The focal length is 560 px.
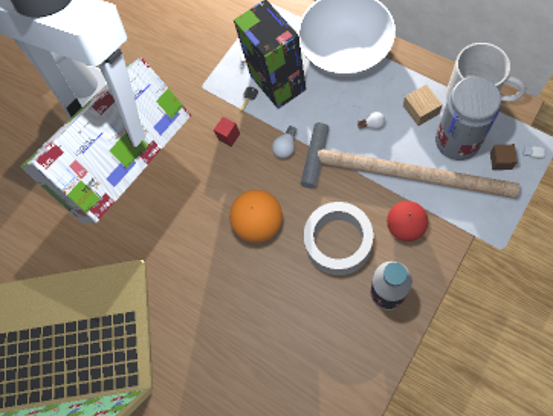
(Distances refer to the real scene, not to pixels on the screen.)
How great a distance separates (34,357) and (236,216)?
0.381 meters

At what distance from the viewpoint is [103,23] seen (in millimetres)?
469

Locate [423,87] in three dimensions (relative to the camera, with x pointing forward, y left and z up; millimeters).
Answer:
(932, -249, 203)

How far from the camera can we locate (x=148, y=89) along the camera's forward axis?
25.16 inches

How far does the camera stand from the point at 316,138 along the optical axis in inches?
36.80

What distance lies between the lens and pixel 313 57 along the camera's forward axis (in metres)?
0.992

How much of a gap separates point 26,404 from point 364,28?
834mm

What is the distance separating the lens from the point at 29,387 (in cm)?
87.7

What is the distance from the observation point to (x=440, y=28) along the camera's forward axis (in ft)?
4.664

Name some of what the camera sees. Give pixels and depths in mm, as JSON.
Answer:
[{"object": "bottle", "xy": [390, 285], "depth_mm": 736}, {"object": "hammer", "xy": [394, 169], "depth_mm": 903}, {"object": "box", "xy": [271, 52], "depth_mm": 835}]

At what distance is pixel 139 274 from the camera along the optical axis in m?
0.913

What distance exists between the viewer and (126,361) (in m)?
0.873

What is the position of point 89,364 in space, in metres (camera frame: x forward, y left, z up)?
(0.878, 0.285, -0.238)
